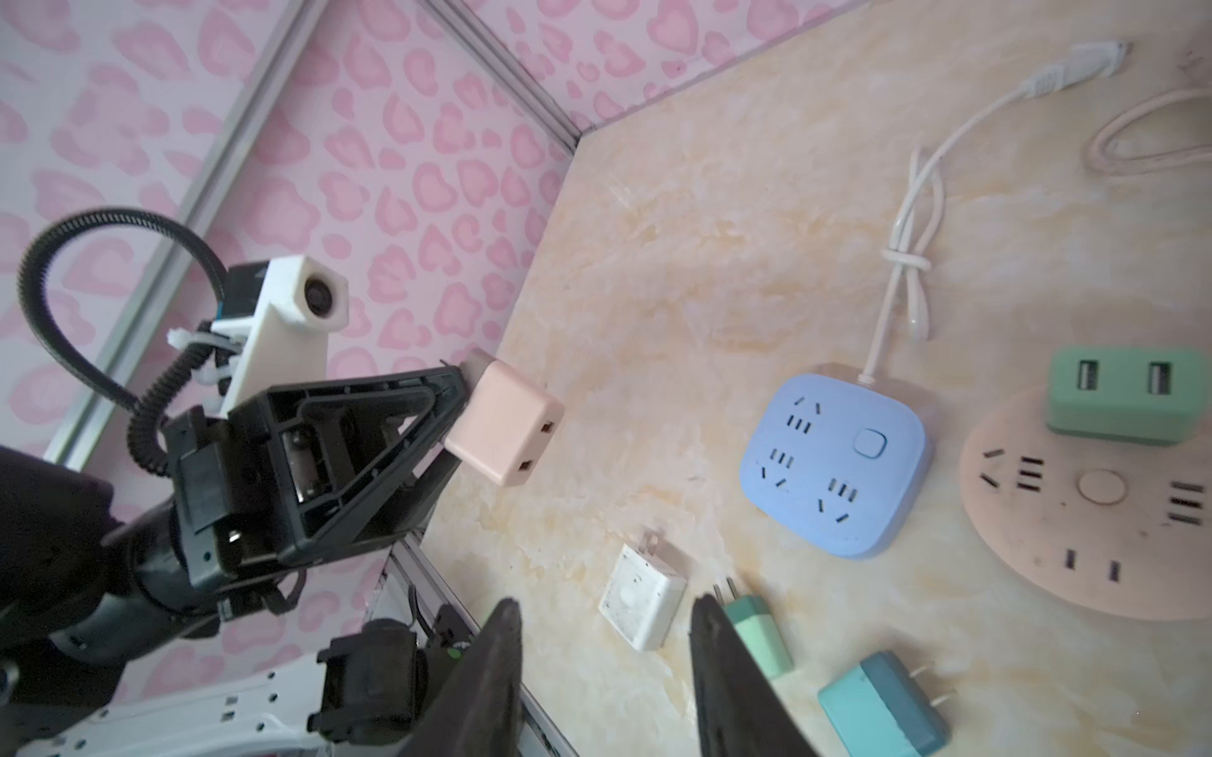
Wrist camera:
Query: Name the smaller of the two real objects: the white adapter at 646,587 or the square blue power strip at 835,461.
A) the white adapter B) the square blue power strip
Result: A)
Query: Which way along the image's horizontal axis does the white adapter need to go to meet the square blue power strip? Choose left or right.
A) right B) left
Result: A)
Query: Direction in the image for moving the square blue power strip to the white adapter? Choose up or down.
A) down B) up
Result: A)
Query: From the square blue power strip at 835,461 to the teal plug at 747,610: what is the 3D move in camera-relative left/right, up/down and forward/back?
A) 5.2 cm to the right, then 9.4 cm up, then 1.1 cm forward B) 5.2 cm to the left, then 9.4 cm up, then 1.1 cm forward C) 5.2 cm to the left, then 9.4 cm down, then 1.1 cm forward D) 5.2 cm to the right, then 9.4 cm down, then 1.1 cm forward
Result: C)
